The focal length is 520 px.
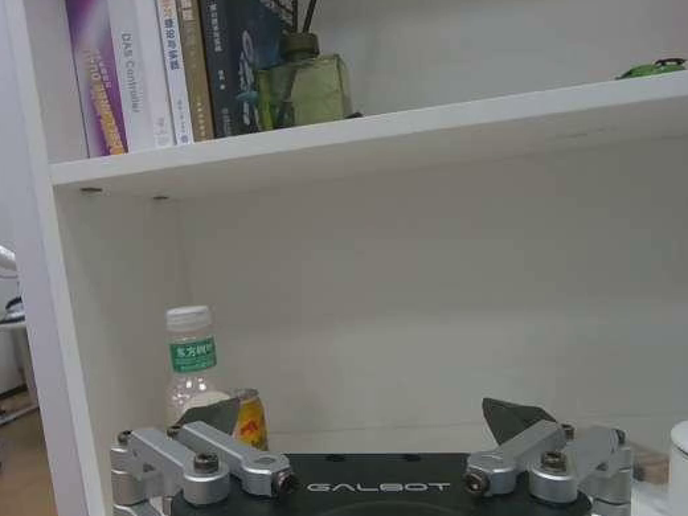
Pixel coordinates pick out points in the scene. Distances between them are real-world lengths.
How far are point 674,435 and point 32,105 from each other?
56.7 cm

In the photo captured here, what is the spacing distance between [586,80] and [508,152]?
133mm

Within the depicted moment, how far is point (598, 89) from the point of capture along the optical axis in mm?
390

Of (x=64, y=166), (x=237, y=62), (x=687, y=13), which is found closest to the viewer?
(x=64, y=166)

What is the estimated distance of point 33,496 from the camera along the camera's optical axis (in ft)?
7.42

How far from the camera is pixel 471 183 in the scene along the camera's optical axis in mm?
636

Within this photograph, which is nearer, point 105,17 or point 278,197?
point 105,17

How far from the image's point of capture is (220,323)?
2.268 feet

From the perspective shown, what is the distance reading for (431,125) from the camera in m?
0.41

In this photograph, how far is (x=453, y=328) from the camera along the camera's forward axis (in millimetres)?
649

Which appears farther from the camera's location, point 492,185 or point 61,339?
point 492,185

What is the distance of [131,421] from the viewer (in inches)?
20.78

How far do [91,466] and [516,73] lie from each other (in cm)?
61.9

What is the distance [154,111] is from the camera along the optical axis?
49.7 centimetres

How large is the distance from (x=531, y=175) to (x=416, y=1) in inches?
9.72

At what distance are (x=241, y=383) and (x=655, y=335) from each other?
519mm

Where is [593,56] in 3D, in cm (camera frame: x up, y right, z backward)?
(23.0, 28.5, -61.2)

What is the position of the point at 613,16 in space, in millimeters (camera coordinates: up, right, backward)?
(271, 303, -606)

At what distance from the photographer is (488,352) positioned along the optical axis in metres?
0.64

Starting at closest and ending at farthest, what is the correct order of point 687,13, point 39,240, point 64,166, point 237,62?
point 64,166 → point 237,62 → point 687,13 → point 39,240

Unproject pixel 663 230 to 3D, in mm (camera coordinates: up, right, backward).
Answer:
(31, 370, -609)

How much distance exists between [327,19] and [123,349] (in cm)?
45.6

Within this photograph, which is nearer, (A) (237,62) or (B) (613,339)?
(A) (237,62)
